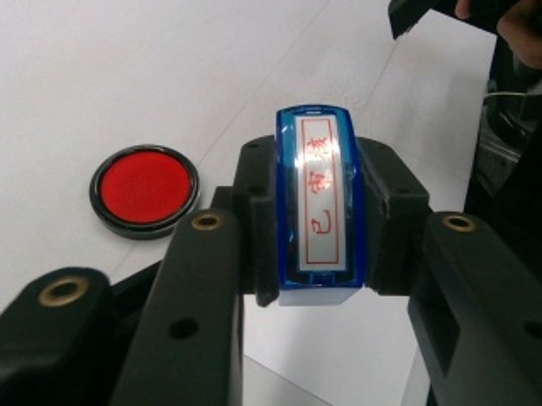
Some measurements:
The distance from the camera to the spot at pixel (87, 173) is 25.6 cm.
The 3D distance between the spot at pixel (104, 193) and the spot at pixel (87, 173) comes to 3.2 cm.
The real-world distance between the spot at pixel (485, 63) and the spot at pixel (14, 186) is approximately 46.4 cm.
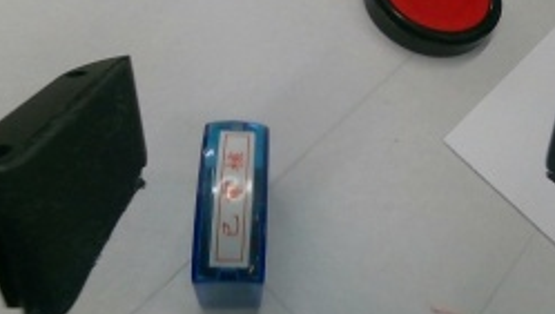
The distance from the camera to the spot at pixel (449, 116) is 21.2 cm.
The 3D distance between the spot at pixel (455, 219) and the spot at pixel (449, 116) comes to 4.8 cm.
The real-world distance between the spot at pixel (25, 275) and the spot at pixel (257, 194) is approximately 7.1 cm.
